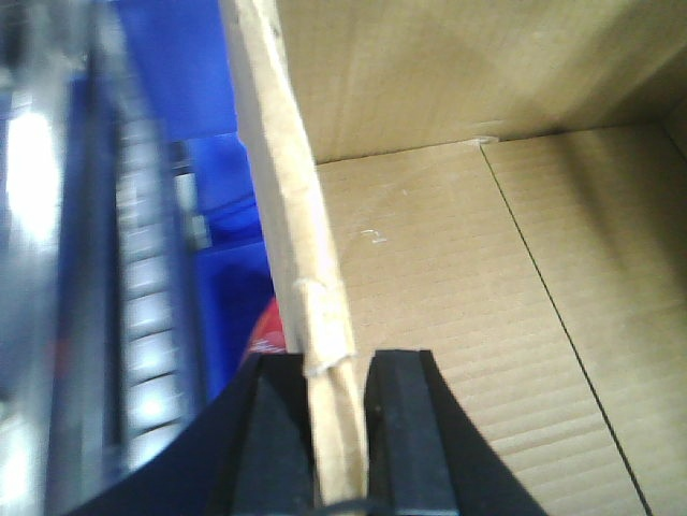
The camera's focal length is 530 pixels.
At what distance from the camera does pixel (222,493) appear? 6.7 centimeters
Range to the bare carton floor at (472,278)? 33.3 centimeters
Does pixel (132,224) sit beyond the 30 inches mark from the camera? no
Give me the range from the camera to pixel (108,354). 35.5 centimeters
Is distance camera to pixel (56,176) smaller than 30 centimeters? no
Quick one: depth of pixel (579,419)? 30.1 centimeters
